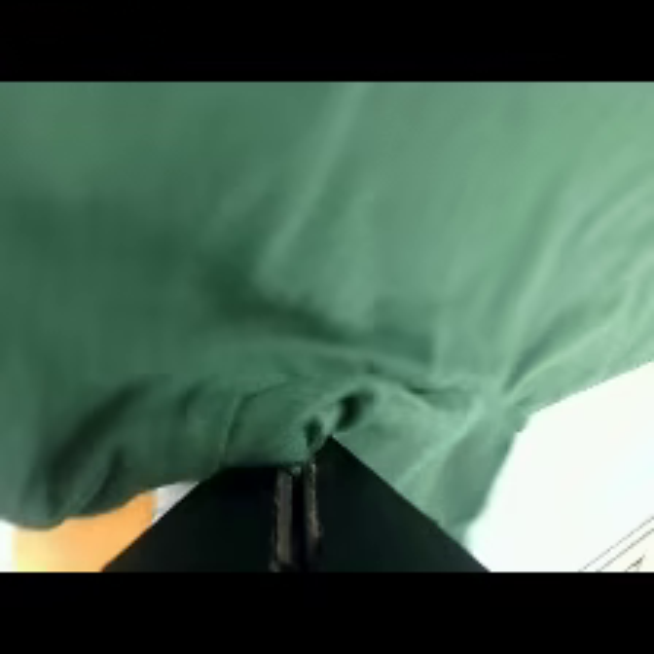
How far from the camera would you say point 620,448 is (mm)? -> 442 millimetres
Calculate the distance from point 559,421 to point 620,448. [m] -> 0.106 metres
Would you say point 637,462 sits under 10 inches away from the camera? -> nope
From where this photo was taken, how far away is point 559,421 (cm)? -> 36.4 centimetres
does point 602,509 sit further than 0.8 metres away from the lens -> nope
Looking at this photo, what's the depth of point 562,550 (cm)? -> 45.0 centimetres
